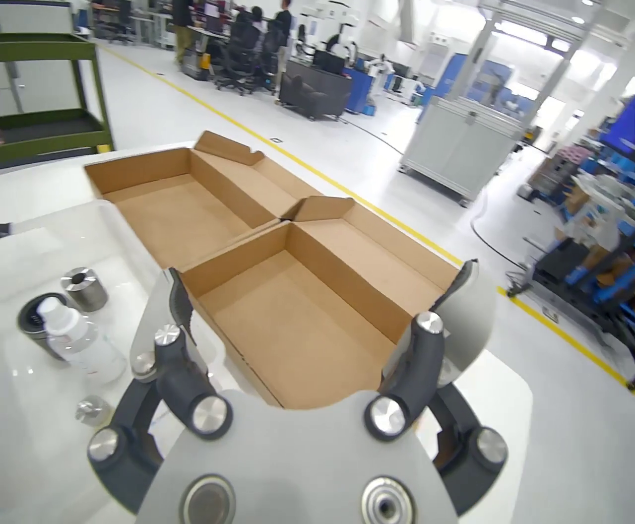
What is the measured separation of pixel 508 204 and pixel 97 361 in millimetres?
3902

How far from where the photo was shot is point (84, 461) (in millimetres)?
210

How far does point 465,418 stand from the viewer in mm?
74

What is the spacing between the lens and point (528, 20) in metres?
1.501

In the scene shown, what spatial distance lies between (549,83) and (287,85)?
10.247 ft

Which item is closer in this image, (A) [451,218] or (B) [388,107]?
(A) [451,218]

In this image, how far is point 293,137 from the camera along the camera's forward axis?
277.6cm

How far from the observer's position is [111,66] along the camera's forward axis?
3224mm

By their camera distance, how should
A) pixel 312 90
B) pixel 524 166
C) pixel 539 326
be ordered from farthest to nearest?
pixel 524 166 > pixel 312 90 > pixel 539 326

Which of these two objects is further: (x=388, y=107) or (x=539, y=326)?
(x=388, y=107)

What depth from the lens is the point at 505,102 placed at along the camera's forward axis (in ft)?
6.739

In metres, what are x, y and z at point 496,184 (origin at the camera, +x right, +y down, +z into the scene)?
(2.777, -1.017, 3.375)

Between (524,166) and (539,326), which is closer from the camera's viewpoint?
(539,326)

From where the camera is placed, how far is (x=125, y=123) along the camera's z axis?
80.79 inches

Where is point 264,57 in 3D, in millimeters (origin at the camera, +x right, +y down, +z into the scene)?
(-721, -3158, 3720)

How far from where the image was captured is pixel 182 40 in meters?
3.615

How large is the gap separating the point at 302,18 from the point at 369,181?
333.4cm

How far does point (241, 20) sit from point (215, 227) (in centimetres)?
444.4

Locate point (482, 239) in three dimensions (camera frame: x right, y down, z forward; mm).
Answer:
(1528, -114, 2032)

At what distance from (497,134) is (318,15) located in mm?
3272

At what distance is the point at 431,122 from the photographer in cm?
226.6

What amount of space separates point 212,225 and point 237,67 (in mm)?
4283

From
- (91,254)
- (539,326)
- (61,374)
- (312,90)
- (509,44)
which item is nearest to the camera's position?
(61,374)
